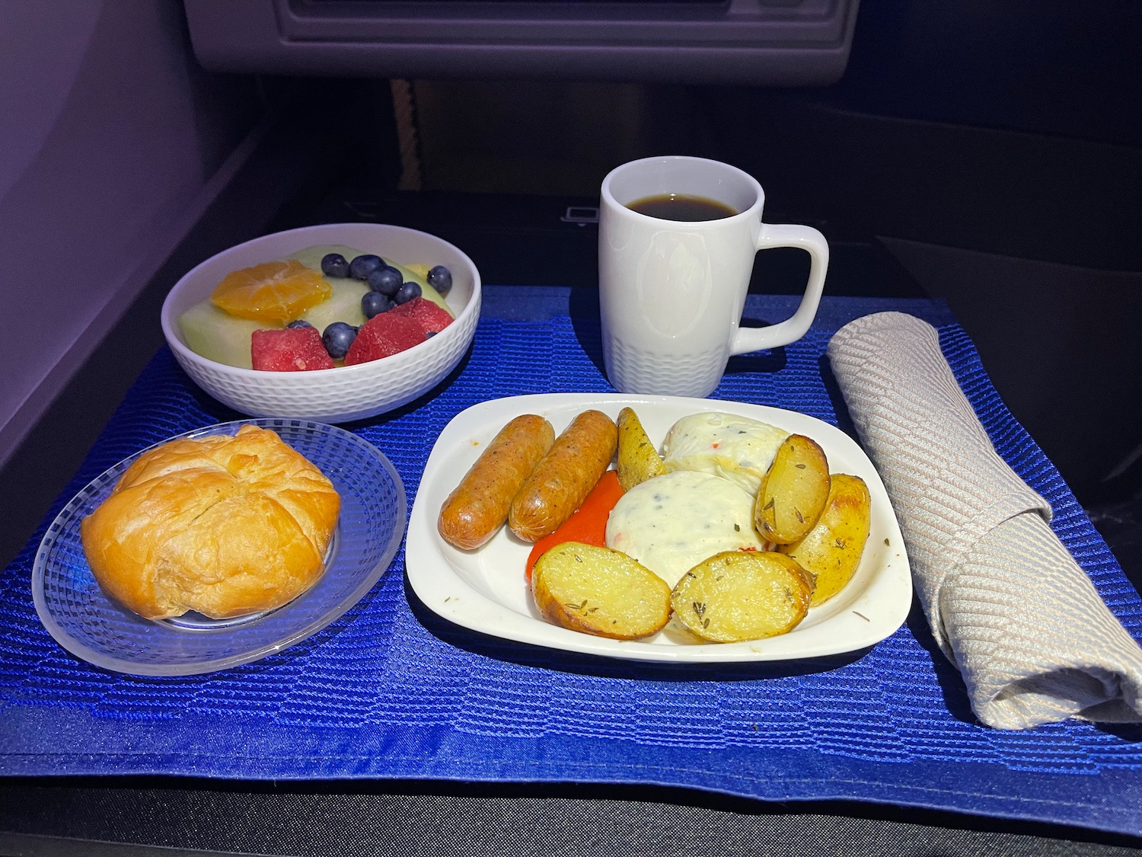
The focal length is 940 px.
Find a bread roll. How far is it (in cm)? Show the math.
Location: (212, 528)
Opposite edges: (87, 553), (338, 500)
Span in the image = √((338 - 87)² + (553 - 500)²) = 257 px
Actual span ≈ 10.2 cm
Depth = focal length × actual span / span in the image = 940 × 10.2 / 257 = 37.3 cm
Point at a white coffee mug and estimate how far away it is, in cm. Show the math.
Location: (687, 276)
Opposite edges: (667, 393), (708, 160)
Span in the image = √((708 - 667)² + (393 - 160)²) = 237 px
Actual span ≈ 11.8 cm
Depth = focal length × actual span / span in the image = 940 × 11.8 / 237 = 46.8 cm
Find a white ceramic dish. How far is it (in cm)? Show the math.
Location: (505, 554)
Opposite edges: (409, 523), (909, 575)
Span in the image = √((909 - 409)² + (575 - 523)²) = 503 px
Actual span ≈ 20.5 cm
Depth = focal length × actual span / span in the image = 940 × 20.5 / 503 = 38.3 cm
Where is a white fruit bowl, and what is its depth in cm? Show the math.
Location: (338, 381)
Opposite edges: (171, 349), (477, 312)
Span in the image = √((477 - 171)² + (349 - 312)²) = 308 px
Actual span ≈ 15.2 cm
Depth = focal length × actual span / span in the image = 940 × 15.2 / 308 = 46.4 cm
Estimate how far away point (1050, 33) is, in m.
0.52
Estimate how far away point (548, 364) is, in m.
0.53
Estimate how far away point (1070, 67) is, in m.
0.53
